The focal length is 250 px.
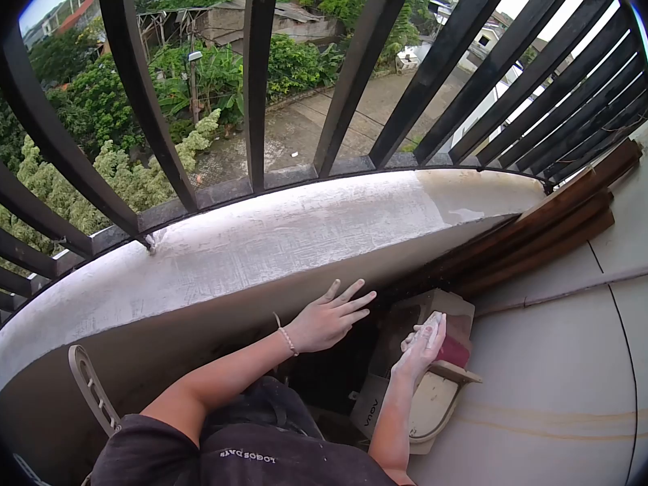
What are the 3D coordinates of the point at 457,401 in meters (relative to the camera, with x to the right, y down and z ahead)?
(0.532, 0.638, 0.744)

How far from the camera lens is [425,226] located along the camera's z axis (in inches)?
20.32

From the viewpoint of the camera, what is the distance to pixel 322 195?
0.497 m

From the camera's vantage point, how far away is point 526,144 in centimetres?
47.6

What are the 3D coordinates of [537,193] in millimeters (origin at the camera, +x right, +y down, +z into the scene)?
(878, -206, 727)

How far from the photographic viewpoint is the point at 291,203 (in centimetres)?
47.7

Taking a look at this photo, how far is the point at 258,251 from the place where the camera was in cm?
42.6

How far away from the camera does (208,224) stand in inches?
16.86

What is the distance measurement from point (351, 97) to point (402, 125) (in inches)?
5.28

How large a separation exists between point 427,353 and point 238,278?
39.2cm

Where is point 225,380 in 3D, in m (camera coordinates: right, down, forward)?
(-0.154, 0.213, 0.321)

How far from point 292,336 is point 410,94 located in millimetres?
429

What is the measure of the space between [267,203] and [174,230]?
0.628 feet

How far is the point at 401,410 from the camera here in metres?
0.384

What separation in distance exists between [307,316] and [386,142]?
33.4 cm

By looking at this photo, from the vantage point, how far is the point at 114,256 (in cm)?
37.3

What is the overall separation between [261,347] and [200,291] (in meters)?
0.139

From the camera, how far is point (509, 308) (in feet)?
2.736

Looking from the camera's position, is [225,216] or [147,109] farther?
[225,216]
